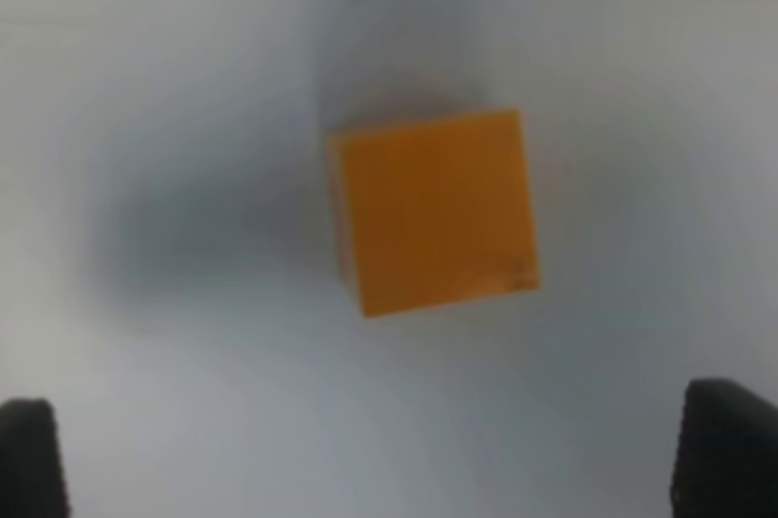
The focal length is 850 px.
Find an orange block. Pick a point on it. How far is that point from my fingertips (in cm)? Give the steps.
Where the fingertips would meet: at (349, 430), depth ~ 12.0 cm
Orange block: at (433, 201), depth ~ 18.3 cm
Forward = object depth - fingertip depth = 18.3 - 12.0 = 6.3 cm
Right of the fingertips ~ 1.9 cm
Down from the fingertips ~ -3.3 cm
Straight-line distance = sqrt(forward**2 + right**2 + down**2) = sqrt(6.3**2 + 1.9**2 + (-3.3)**2) = 7.4 cm
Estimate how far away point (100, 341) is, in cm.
21.8
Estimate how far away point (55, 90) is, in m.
0.211
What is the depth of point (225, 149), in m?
0.217
